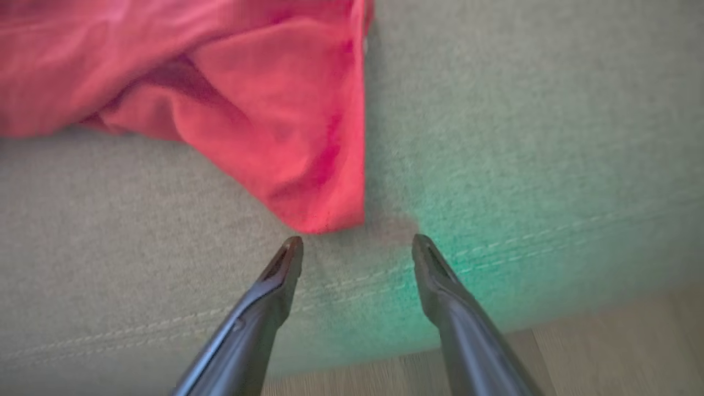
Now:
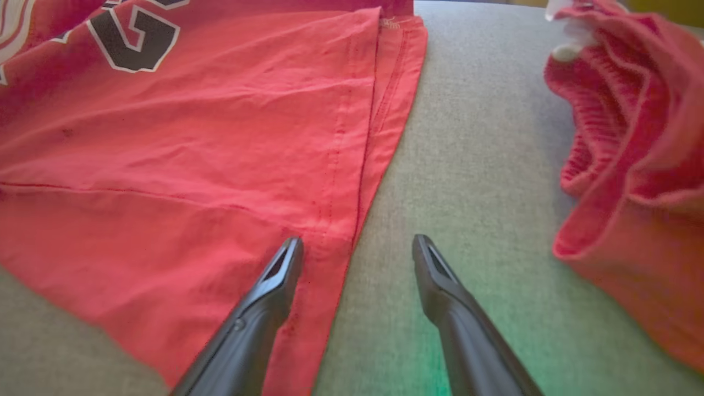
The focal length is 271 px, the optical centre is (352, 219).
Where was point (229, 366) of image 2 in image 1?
on the gripper
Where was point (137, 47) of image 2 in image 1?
out of view
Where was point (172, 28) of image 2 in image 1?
out of view
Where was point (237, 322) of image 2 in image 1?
on the gripper
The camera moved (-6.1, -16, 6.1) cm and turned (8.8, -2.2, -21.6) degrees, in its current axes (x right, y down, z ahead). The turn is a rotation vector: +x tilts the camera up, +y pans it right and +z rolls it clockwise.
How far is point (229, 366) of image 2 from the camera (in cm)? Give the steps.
Match in image 1: it moves with the camera, so can't triangulate
Estimated depth ≈ 6.0 cm
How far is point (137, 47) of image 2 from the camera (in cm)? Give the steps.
Match in image 1: out of view, so can't triangulate
Estimated depth ≈ 16.7 cm
